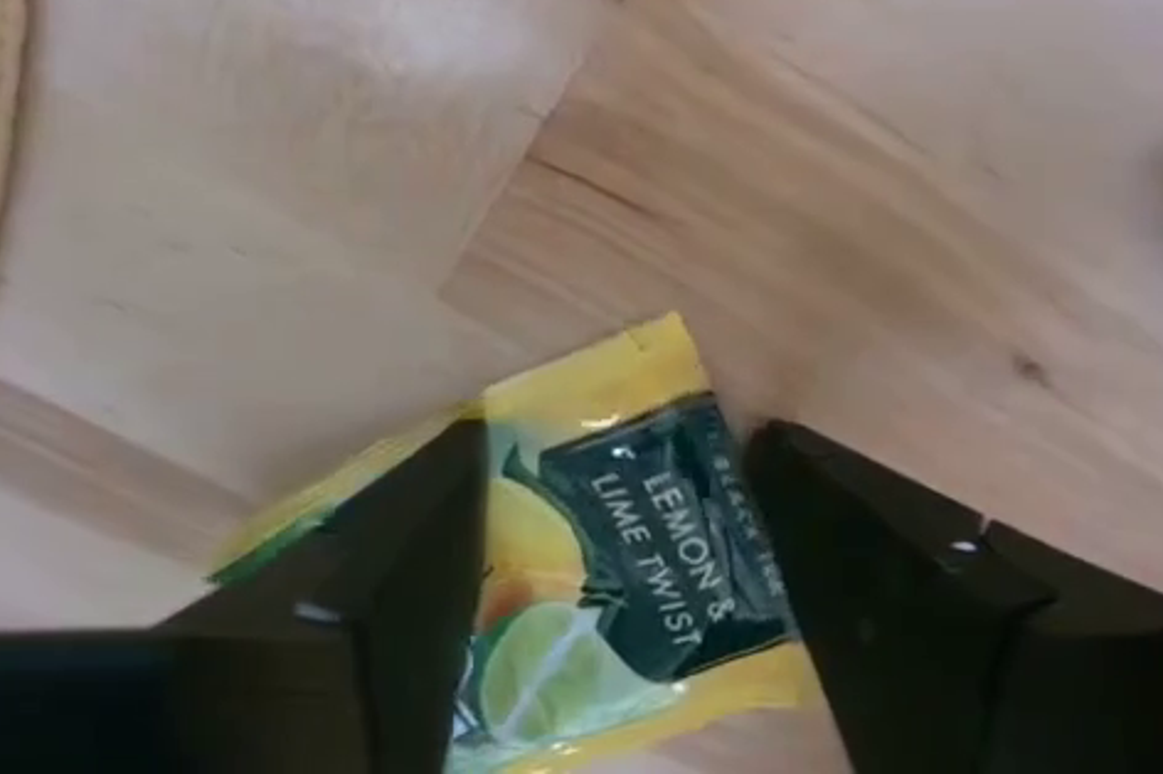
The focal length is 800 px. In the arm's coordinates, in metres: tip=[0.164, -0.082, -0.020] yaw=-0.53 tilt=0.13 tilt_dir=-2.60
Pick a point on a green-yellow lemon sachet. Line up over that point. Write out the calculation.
Green-yellow lemon sachet: pixel (632, 602)
Going straight down, the gripper lands at: (647, 466)
Gap right in the image ≈ -0.001 m
Gap up in the image ≈ -0.019 m
Image right, in the arm's axes = (cos(yaw), sin(yaw)) = (cos(-0.53), sin(-0.53)) = (0.863, -0.506)
Image up, in the arm's axes = (-sin(yaw), cos(yaw)) = (0.506, 0.863)
Move = gap right × image right + gap up × image up = -0.001 × (0.863, -0.506) + (-0.019) × (0.506, 0.863) = (-0.010, -0.016) m
Goal = tip + move = (0.164, -0.082) + (-0.010, -0.016) = (0.154, -0.098) m
Distance to move = √((-0.010)² + (-0.016)²) = 0.019 m
Lined up to begin with (within 0.02 m)? 0.019 < 0.02, so yes
